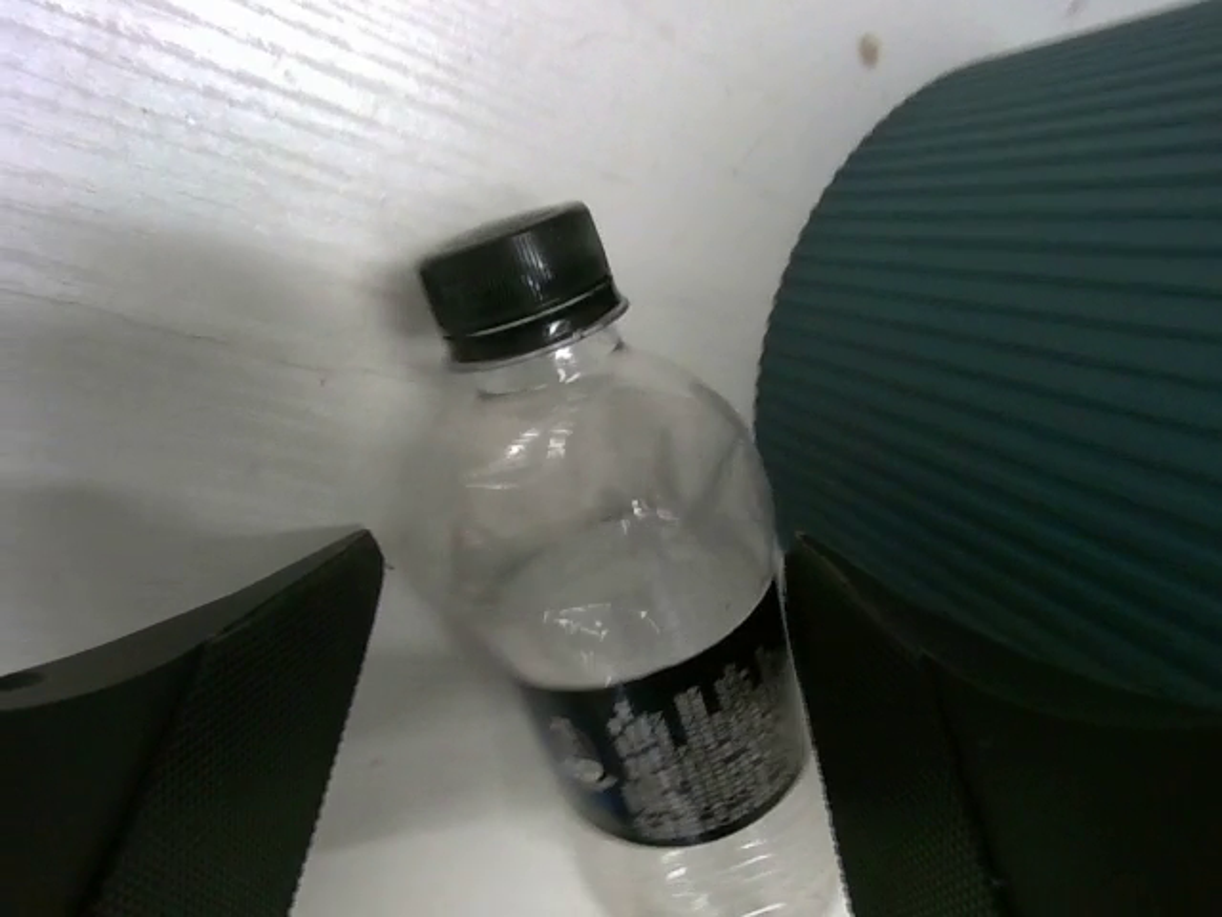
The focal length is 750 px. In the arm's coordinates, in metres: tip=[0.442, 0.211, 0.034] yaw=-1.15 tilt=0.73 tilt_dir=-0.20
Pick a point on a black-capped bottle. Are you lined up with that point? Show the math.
Black-capped bottle: pixel (611, 631)
Going straight down, the gripper lands at: (579, 553)
Error right in the image ≈ -0.009 m (as if seen from straight overhead; perspective puts the point's pixel right of the landing spot)
Error up in the image ≈ 0.001 m
Image right, in the arm's axes = (cos(yaw), sin(yaw)) = (cos(-1.15), sin(-1.15)) = (0.408, -0.913)
Image up, in the arm's axes = (-sin(yaw), cos(yaw)) = (0.913, 0.408)
Move = error right * image right + error up * image up = -0.009 * (0.408, -0.913) + 0.001 * (0.913, 0.408) = (-0.003, 0.009) m
Goal = tip + move = (0.442, 0.211) + (-0.003, 0.009) = (0.439, 0.220) m
Distance to move = sqrt((-0.003)^2 + 0.009^2) = 0.009 m
Lined up (within 0.02 m)? 0.009 < 0.02, so yes
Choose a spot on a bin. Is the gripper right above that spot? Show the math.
Bin: pixel (1012, 363)
Going straight down, the gripper lands at: (579, 553)
Error right in the image ≈ 0.054 m
Error up in the image ≈ 0.042 m
Image right, in the arm's axes = (cos(yaw), sin(yaw)) = (cos(-1.15), sin(-1.15)) = (0.408, -0.913)
Image up, in the arm's axes = (-sin(yaw), cos(yaw)) = (0.913, 0.408)
Move = error right * image right + error up * image up = 0.054 * (0.408, -0.913) + 0.042 * (0.913, 0.408) = (0.060, -0.032) m
Goal = tip + move = (0.442, 0.211) + (0.060, -0.032) = (0.502, 0.179) m
Distance to move = sqrt(0.060^2 + (-0.032)^2) = 0.068 m
Lined up (within 0.02 m)? 0.068 >= 0.02, so no
